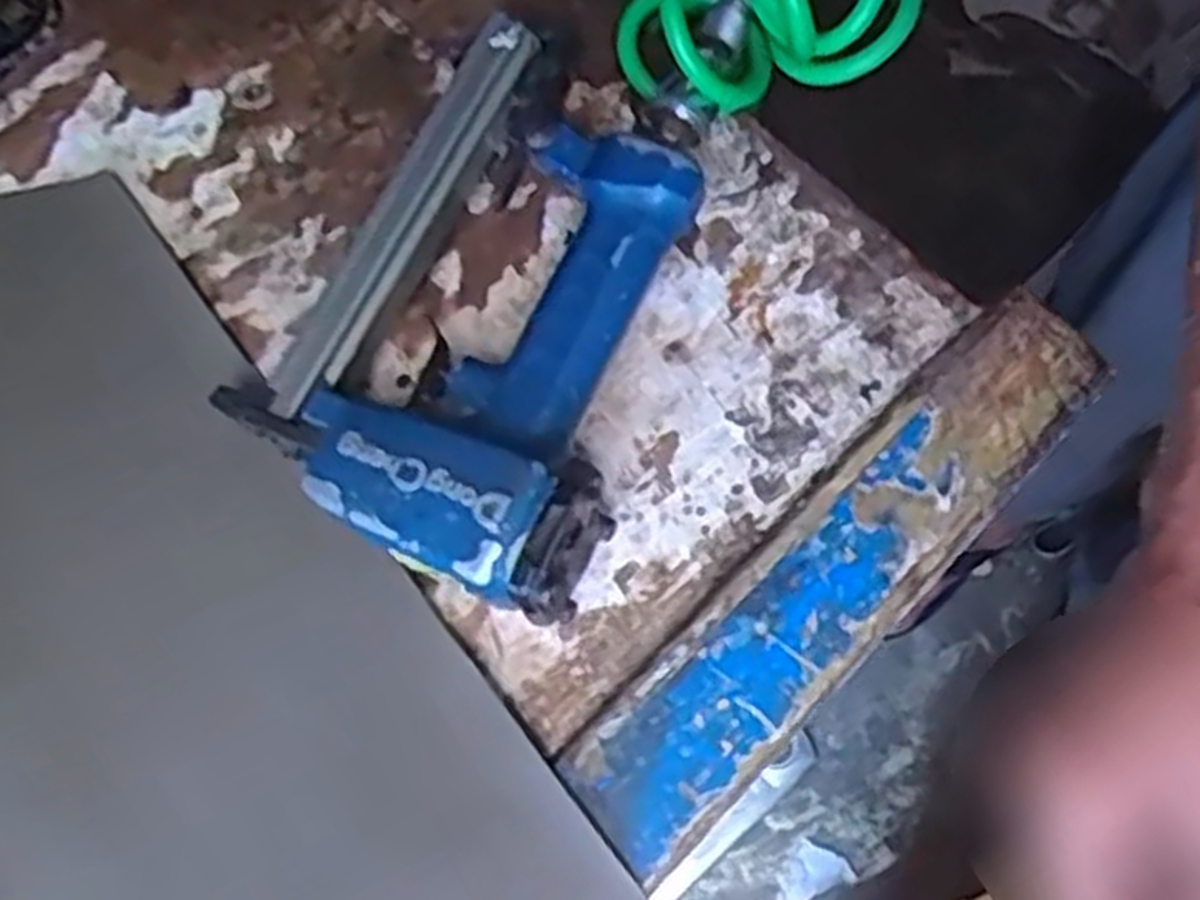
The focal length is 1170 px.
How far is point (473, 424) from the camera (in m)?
0.391
